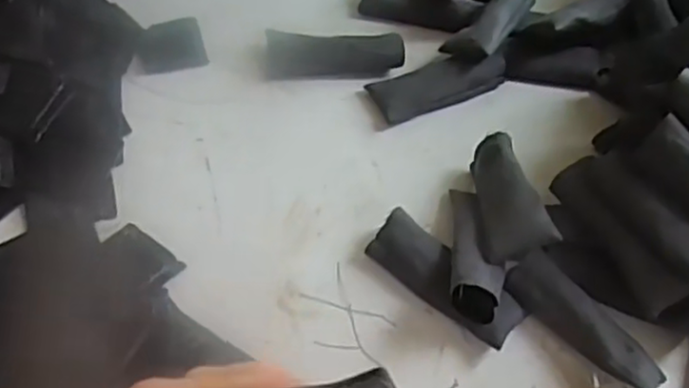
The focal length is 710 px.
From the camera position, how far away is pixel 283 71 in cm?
56.2

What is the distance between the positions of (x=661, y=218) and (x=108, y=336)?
12.98 inches

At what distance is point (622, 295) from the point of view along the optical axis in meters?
0.42

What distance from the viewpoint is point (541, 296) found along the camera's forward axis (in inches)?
16.72

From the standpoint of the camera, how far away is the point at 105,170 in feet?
1.61

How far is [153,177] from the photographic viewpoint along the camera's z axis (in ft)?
1.62

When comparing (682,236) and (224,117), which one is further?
(224,117)

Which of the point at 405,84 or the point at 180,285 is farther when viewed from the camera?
the point at 405,84

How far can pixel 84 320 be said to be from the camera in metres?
0.41

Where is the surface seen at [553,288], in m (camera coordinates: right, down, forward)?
(0.127, 0.057, 0.424)

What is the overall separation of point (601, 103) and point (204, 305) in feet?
1.14

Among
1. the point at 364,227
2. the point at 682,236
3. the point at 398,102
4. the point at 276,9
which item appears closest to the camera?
the point at 682,236

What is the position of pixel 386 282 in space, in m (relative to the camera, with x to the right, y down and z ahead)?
(0.027, 0.057, 0.451)

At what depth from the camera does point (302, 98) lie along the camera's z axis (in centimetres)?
54.9

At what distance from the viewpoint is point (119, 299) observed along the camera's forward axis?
1.400ft

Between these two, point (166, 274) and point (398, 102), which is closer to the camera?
point (166, 274)

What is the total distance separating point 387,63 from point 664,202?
23.7cm

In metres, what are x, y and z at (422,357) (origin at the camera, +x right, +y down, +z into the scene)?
(0.047, 0.098, 0.423)

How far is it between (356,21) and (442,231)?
216 millimetres

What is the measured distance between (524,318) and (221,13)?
35.8 cm

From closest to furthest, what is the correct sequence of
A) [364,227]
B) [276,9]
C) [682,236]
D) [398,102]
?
[682,236] < [364,227] < [398,102] < [276,9]

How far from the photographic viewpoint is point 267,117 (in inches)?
21.17

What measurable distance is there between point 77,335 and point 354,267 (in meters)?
0.17
